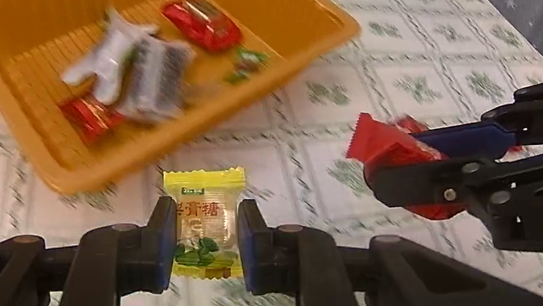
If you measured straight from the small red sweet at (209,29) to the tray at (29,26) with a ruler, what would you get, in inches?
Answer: 6.2 in
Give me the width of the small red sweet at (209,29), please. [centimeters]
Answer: I'd put it at 3.8 cm.
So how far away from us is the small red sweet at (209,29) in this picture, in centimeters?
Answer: It's 38.1 cm away.
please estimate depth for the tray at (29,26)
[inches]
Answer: The depth is 14.4 in.
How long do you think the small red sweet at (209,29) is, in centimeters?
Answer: Looks like 6.6 cm.
